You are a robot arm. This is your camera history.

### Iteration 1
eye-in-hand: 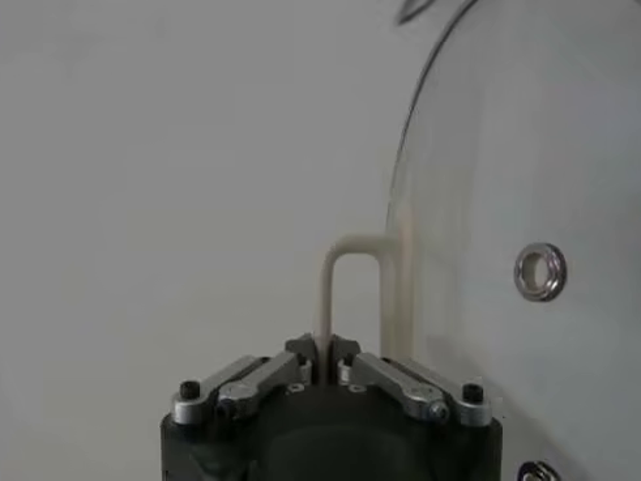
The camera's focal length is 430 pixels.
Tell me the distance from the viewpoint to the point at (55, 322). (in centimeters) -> 48.6 cm

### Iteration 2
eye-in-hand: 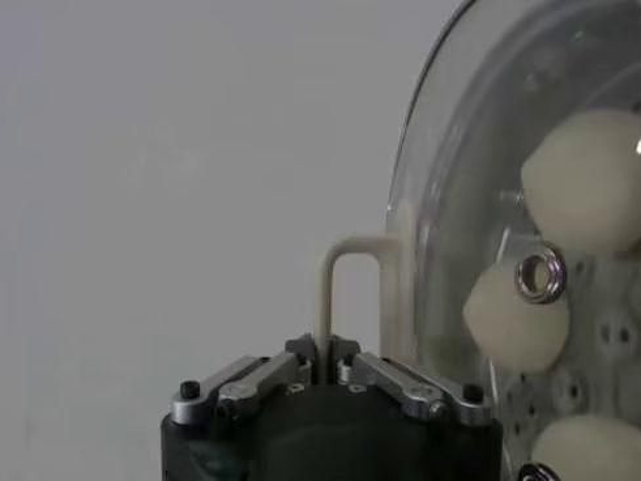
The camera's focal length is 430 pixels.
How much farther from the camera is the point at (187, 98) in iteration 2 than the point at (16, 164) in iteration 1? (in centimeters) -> 7.8 cm
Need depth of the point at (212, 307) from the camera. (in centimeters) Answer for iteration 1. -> 50.4 cm
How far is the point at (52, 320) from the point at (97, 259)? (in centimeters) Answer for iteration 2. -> 9.0 cm
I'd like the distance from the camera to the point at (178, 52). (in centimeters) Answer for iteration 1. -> 48.0 cm
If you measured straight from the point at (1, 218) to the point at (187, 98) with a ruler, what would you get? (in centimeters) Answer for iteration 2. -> 27.4 cm
